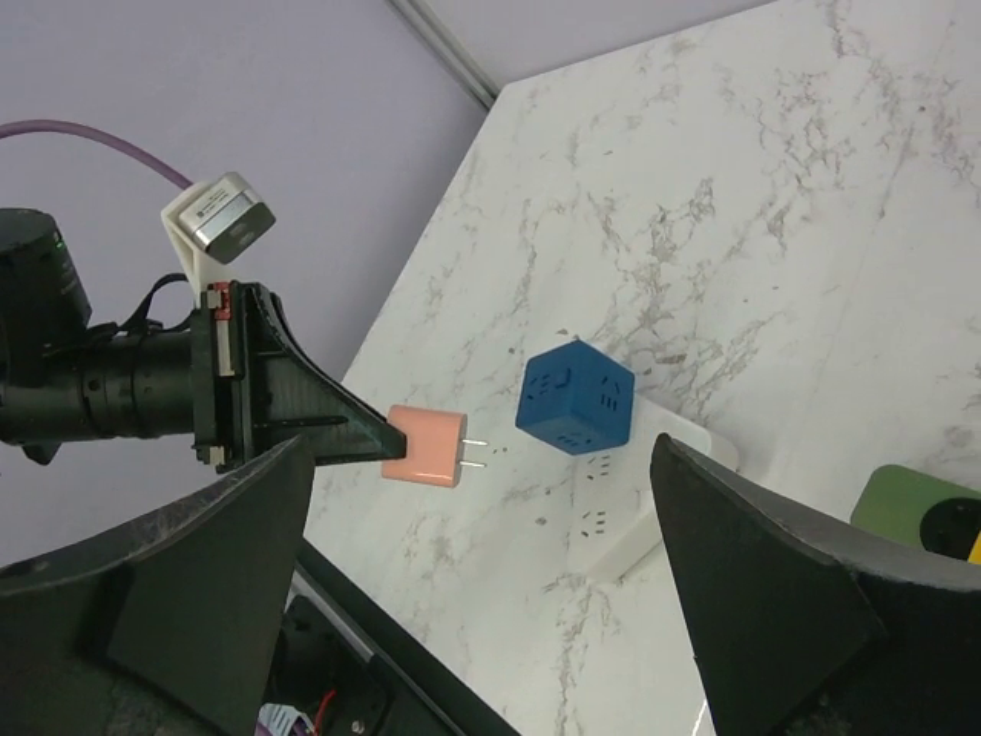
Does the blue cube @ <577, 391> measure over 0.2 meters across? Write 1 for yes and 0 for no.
0
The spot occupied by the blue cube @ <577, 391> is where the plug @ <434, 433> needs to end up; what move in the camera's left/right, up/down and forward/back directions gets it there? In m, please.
Right: 0.090 meters, up: 0.020 meters and forward: 0.072 meters
